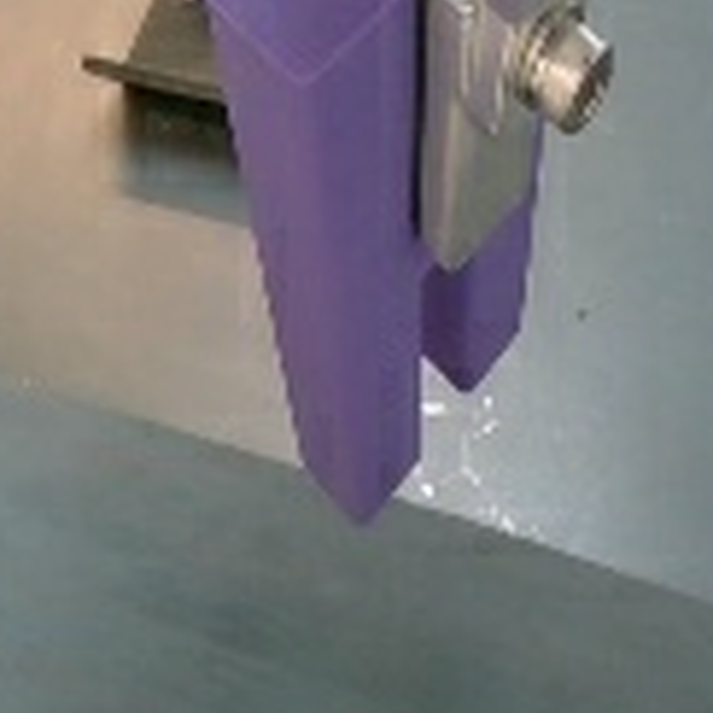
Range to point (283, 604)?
28.4 cm

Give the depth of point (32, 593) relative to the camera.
26.4 cm

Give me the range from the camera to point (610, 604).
32.9 cm

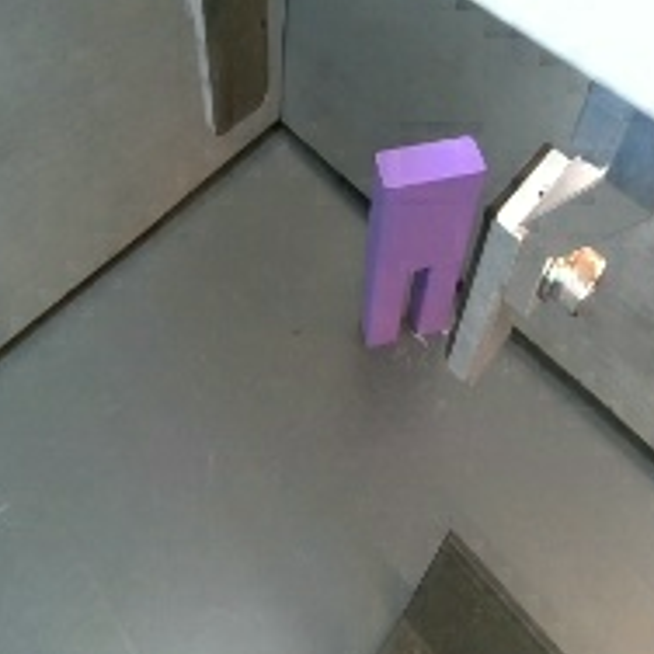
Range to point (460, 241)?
29.9 cm

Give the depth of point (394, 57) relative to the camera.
38.1 cm

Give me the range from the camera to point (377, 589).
27.7 cm

